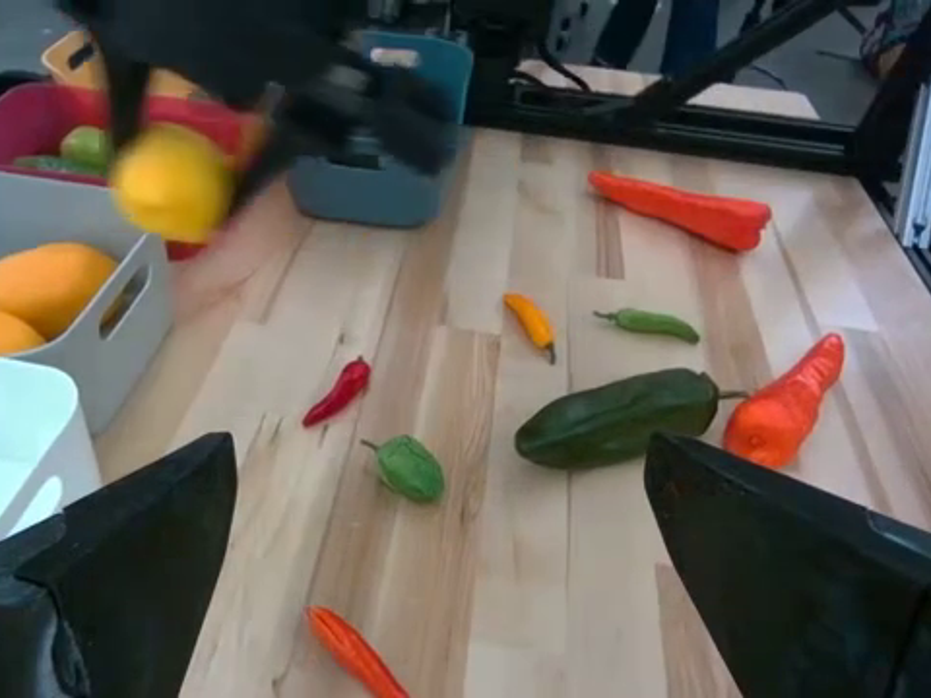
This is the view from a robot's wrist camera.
If you covered the right half of this photo with your hand, would most of the red basket seen at x=28, y=132 still be visible?
=> yes
Suppose another picture is butted against this photo's left edge. Is the red basket seen at x=28, y=132 nearer that shared border than the opposite edge?
=> yes
If someone looked at this image through the back of the sheet, on which side of the green chili seen at x=648, y=324 would they see the red chili seen at x=338, y=390, right or left?
=> right
Sorting detections by x descending, would the green chili seen at x=648, y=324 come before or after an object sitting exactly at the image centre?
=> before
